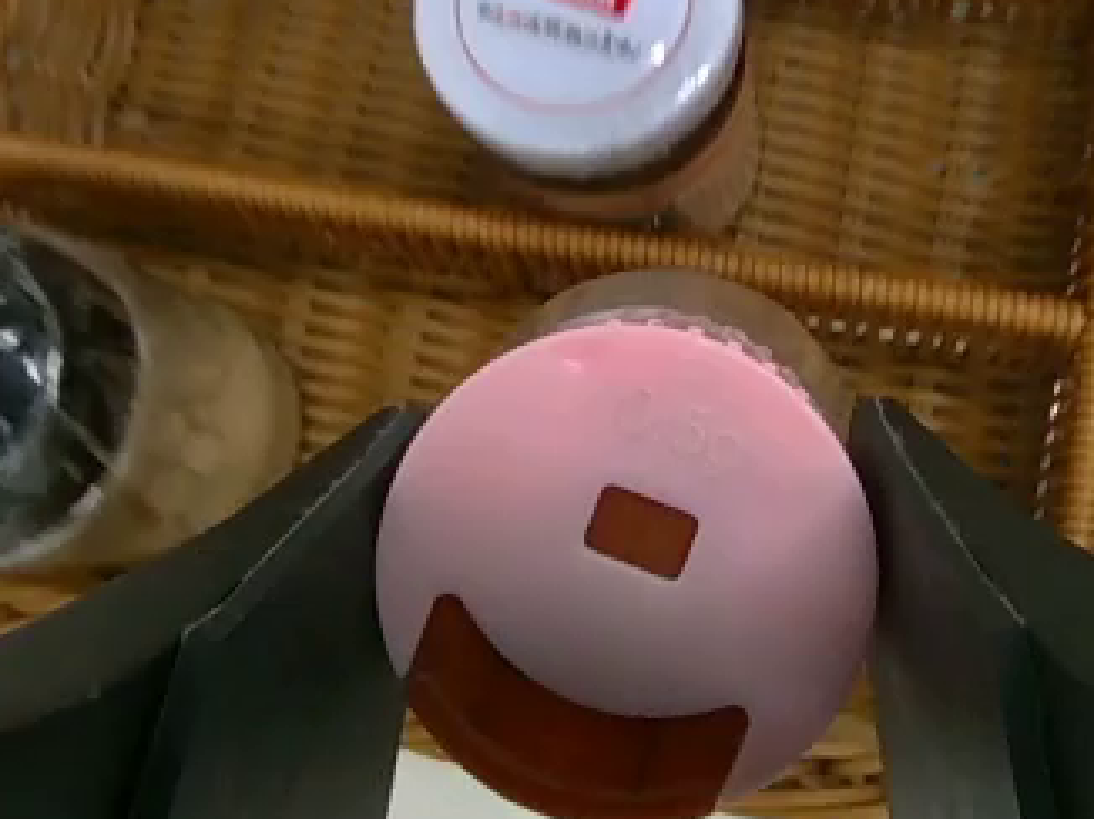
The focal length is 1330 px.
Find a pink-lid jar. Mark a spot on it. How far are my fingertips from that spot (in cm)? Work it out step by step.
Where the fingertips would meet: pixel (639, 435), depth ≈ 14.9 cm
Pink-lid jar: pixel (629, 555), depth ≈ 11.7 cm
Ahead = object depth - fingertip depth = 11.7 - 14.9 = -3.2 cm
Right of the fingertips ≈ 0.0 cm
Down from the fingertips ≈ 0.6 cm
Total distance = sqrt(ahead^2 + right^2 + down^2) = sqrt((-3.2)^2 + 0.0^2 + 0.6^2) = 3.3 cm
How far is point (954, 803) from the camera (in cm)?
8.7
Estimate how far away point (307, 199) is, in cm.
28.3
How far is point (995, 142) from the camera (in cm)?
32.5
